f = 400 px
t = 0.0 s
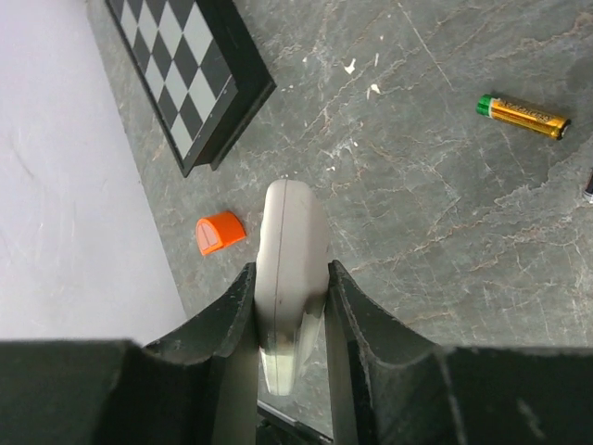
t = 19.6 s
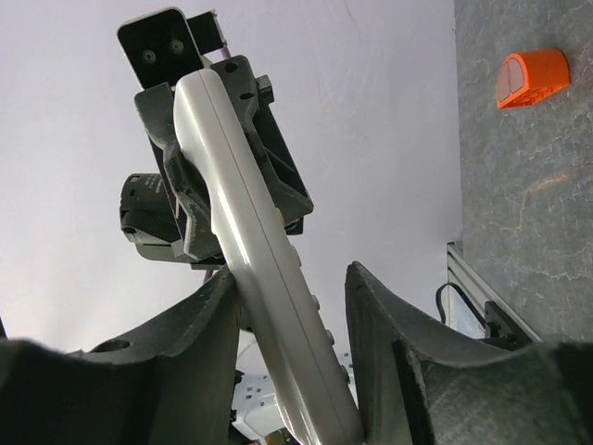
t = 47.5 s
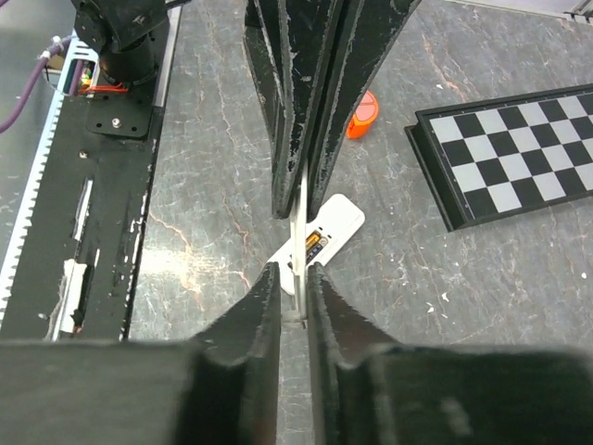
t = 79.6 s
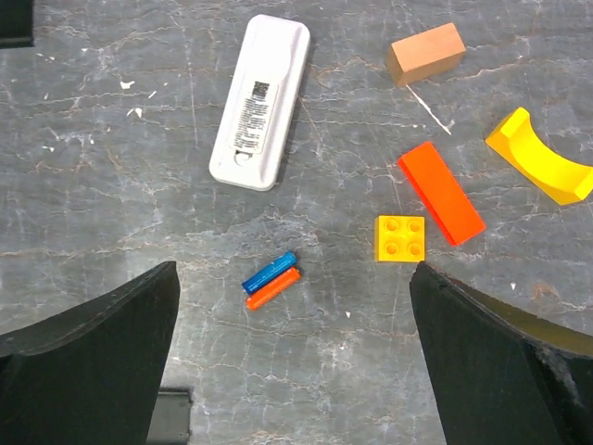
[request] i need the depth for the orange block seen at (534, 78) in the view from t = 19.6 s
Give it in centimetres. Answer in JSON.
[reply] {"estimate_cm": 31.0}
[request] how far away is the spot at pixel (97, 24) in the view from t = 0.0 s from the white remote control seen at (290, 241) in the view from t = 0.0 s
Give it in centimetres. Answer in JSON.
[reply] {"estimate_cm": 66.0}
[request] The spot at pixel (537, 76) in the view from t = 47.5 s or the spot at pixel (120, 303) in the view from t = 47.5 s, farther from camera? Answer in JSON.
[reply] {"estimate": "spot at pixel (537, 76) in the view from t = 47.5 s"}
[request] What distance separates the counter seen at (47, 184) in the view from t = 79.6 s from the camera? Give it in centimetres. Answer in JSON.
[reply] {"estimate_cm": 30.4}
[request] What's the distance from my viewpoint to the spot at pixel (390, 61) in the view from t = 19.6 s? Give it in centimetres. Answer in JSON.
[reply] {"estimate_cm": 65.7}
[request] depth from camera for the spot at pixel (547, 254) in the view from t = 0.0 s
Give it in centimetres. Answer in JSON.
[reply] {"estimate_cm": 20.9}
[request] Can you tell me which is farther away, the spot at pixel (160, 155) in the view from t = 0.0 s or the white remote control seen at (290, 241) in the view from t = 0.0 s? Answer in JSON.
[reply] {"estimate": "spot at pixel (160, 155) in the view from t = 0.0 s"}
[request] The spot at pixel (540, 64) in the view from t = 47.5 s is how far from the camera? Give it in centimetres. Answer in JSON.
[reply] {"estimate_cm": 64.2}
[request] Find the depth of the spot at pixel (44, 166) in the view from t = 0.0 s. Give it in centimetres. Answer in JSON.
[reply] {"estimate_cm": 65.4}
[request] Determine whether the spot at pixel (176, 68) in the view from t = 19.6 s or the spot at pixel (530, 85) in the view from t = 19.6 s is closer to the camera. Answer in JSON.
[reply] {"estimate": "spot at pixel (176, 68) in the view from t = 19.6 s"}
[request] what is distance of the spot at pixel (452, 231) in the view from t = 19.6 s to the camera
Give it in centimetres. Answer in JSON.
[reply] {"estimate_cm": 71.3}
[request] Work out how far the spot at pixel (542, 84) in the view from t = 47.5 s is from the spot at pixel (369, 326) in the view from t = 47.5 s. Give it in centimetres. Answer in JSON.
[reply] {"estimate_cm": 69.8}
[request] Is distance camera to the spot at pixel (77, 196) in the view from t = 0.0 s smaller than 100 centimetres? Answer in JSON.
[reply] {"estimate": true}
